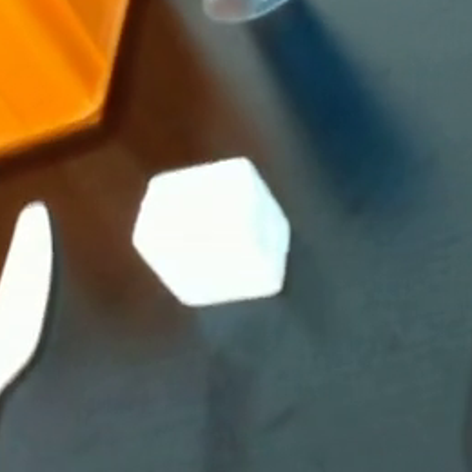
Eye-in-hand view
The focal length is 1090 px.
**Question:** Edge to edge, how wide is the white cube (centimetres)? Number only.
**Answer:** 5.0

**Question:** How much distance separates the camera from the white cube (centimetres)? Number only.
**Answer:** 31.9

